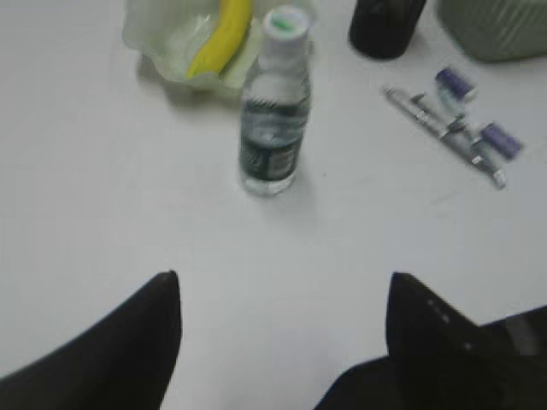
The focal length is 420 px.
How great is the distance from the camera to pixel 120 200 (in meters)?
0.399

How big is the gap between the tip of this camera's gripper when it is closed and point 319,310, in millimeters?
246

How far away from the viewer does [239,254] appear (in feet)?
1.236

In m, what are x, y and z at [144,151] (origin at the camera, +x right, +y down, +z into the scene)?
(-0.133, -0.038, 0.432)

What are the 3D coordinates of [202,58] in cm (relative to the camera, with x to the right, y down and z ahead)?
(-7.7, -14.3, 46.2)

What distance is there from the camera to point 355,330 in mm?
347

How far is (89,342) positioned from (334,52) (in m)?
0.504

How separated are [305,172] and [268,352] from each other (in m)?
0.177

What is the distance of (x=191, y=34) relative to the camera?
529mm

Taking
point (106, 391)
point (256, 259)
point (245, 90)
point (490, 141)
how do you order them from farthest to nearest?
point (490, 141), point (256, 259), point (245, 90), point (106, 391)

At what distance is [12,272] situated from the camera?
356 millimetres

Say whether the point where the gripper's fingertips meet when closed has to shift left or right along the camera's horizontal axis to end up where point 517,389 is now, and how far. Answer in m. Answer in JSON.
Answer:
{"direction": "right", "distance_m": 0.035}

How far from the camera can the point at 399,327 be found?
0.107 m

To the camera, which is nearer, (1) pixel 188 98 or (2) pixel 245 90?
(2) pixel 245 90

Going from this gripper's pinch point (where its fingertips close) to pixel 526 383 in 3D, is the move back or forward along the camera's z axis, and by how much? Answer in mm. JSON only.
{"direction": "back", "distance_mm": 52}

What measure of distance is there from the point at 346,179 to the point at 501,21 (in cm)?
26.3

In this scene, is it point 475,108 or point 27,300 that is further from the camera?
point 475,108

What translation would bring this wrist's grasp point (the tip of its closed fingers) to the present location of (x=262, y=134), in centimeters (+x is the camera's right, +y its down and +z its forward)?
(-1.1, -7.8, 21.3)

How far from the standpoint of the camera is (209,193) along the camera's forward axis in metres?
0.409

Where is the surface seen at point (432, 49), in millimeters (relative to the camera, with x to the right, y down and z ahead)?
(204, -178, 542)

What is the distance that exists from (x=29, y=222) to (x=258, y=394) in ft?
0.822

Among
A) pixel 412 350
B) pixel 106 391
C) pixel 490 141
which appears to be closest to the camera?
pixel 106 391

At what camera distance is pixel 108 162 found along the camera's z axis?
16.59 inches

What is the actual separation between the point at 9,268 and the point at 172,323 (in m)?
0.316

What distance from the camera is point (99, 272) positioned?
1.181ft

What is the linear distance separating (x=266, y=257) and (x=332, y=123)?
0.580 feet

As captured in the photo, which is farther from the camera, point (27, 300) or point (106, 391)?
point (27, 300)
